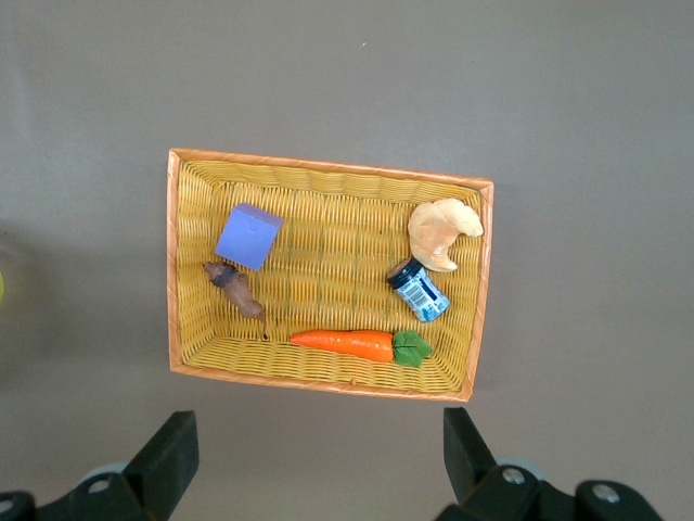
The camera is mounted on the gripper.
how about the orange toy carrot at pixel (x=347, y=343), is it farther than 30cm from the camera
Yep.
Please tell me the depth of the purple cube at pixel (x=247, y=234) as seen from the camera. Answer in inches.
20.1in.
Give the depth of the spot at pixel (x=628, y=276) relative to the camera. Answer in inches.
22.7in.
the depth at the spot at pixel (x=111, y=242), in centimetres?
57.7cm.
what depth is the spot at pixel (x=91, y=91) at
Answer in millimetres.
551mm.
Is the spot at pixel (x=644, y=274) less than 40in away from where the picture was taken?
Yep.
